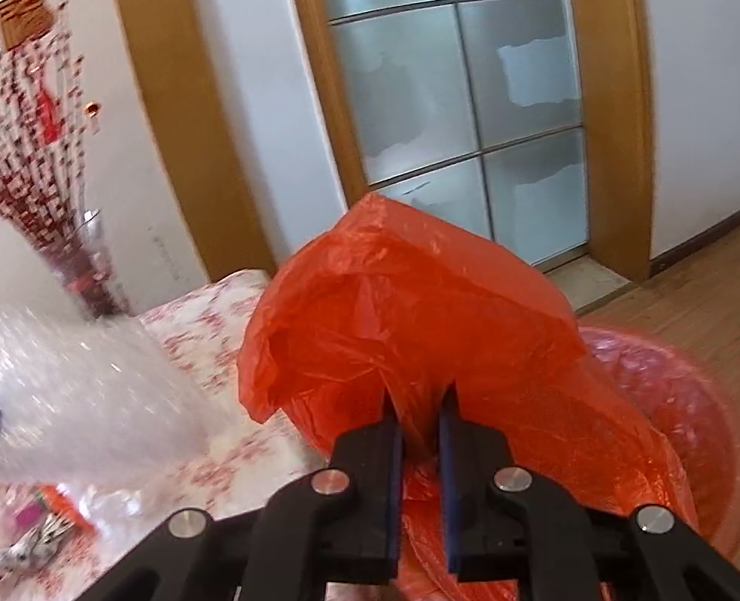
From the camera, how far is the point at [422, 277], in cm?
About 10.1 cm.

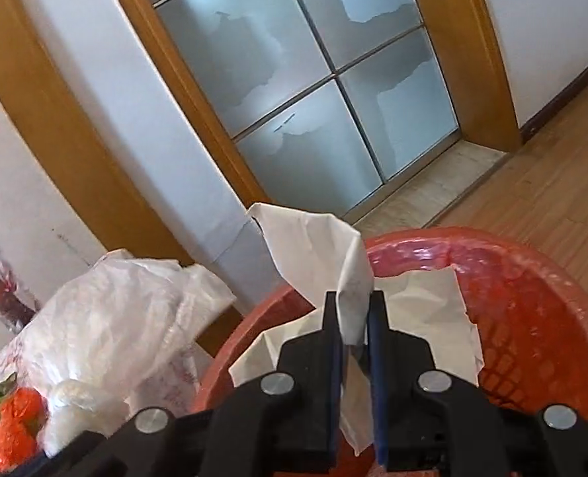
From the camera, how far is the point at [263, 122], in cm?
About 132.4 cm.

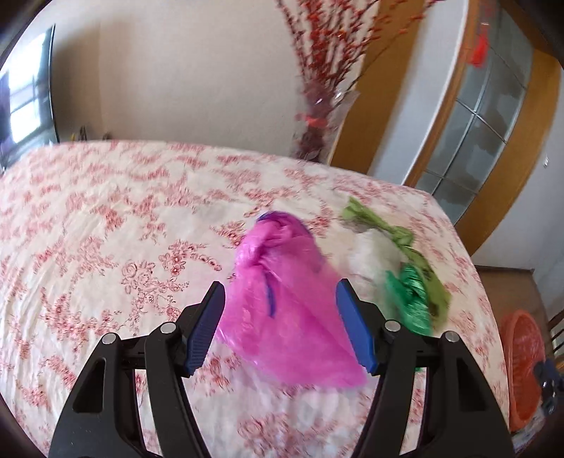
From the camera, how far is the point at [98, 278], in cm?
About 14.8 cm.

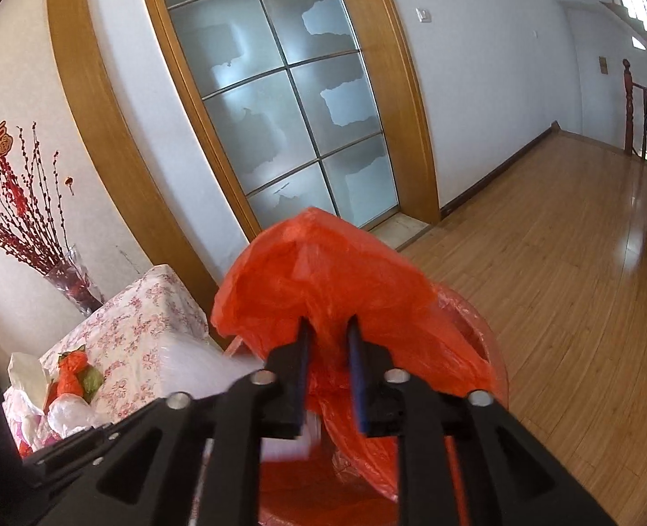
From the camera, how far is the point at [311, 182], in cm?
About 140.9 cm.

